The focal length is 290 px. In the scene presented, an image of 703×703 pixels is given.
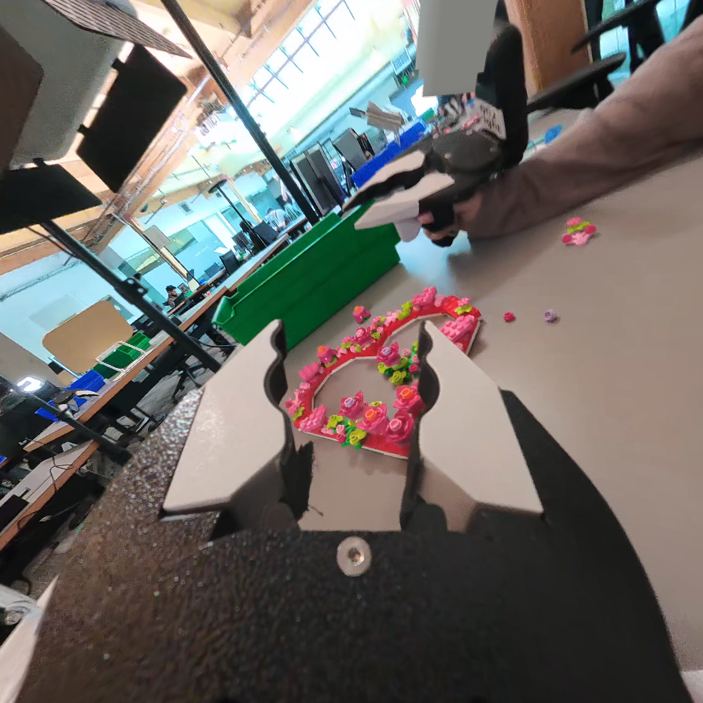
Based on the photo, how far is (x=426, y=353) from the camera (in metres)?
0.12

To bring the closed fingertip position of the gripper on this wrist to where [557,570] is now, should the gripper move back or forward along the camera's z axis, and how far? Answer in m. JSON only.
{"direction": "back", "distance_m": 0.101}

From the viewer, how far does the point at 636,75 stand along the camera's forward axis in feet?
0.84

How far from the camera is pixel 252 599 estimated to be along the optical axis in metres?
0.04

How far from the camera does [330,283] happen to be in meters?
0.43

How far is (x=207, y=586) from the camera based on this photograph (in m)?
0.05

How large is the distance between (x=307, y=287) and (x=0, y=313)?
283.04 inches

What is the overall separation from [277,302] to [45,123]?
40.4 centimetres

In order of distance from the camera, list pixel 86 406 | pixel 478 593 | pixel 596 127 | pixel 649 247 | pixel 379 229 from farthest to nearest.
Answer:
pixel 86 406
pixel 379 229
pixel 596 127
pixel 649 247
pixel 478 593

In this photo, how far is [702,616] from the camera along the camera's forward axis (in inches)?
3.51

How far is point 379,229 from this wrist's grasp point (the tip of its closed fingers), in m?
0.32

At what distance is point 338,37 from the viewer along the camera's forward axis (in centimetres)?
494.4

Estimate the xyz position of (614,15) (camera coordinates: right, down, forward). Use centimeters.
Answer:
(76.3, -97.5, 85.5)

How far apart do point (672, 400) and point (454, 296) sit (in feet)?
0.62

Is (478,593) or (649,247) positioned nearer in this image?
(478,593)

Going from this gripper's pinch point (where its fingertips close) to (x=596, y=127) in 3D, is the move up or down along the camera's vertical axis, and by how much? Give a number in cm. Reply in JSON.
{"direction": "up", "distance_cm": 18.8}

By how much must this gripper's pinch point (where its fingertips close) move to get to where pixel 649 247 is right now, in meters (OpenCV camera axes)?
(0.206, -0.057, 0.052)

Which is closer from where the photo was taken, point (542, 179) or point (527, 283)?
point (527, 283)

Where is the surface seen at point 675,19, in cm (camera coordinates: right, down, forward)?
(146.1, -149.6, 132.9)

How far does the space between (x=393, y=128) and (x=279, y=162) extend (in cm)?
88.4

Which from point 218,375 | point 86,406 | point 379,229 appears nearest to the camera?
point 218,375

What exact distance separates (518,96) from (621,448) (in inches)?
11.43

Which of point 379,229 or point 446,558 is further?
point 379,229

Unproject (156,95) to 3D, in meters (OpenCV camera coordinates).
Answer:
(-0.283, -0.371, 0.428)

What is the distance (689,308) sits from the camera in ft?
0.52

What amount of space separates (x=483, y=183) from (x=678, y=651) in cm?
34.9

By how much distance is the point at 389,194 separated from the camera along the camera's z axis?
0.32 meters
